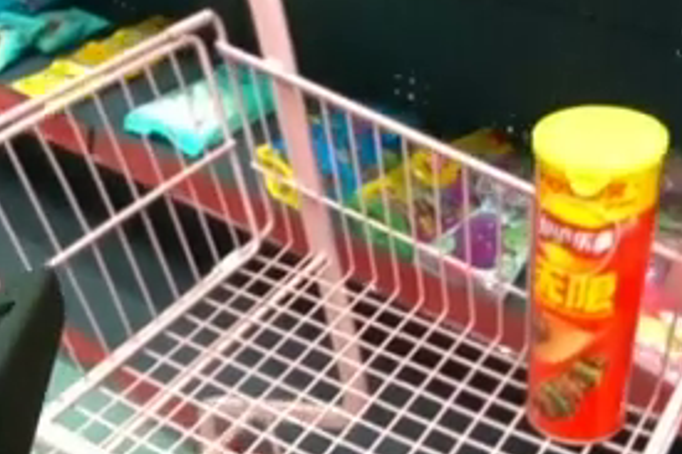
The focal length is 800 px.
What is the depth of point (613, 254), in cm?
44.4
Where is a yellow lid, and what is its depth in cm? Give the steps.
Pixel: (601, 142)
Edges: (535, 151), (668, 142)
Size in the image = √((668 - 535)² + (151 - 142)²) = 133 px
Real size ≈ 6.9 cm
Depth = focal length · real size / size in the image = 800 · 6.9 / 133 = 41.5 cm
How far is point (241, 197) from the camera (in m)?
0.91
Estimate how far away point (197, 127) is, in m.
0.96
